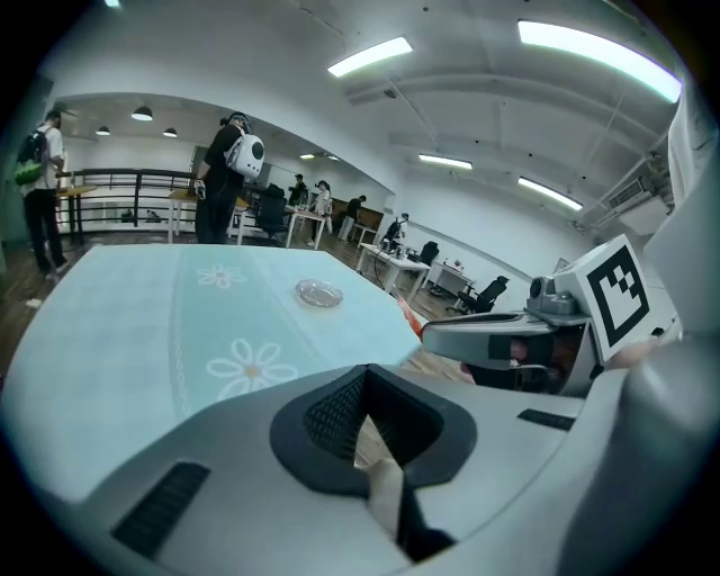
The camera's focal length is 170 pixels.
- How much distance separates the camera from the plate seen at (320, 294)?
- roughly 55.5 cm
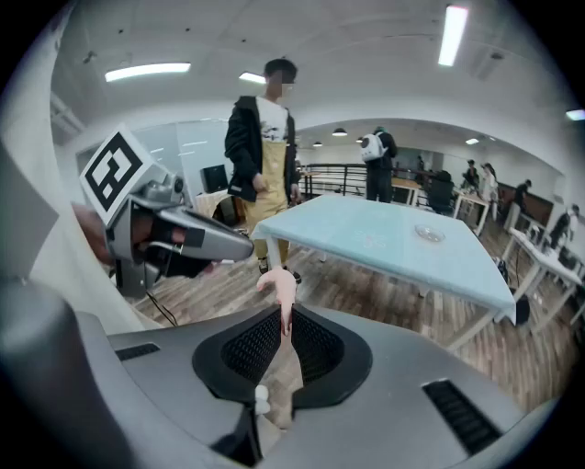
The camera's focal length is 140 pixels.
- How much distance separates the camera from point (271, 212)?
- roughly 94.7 cm
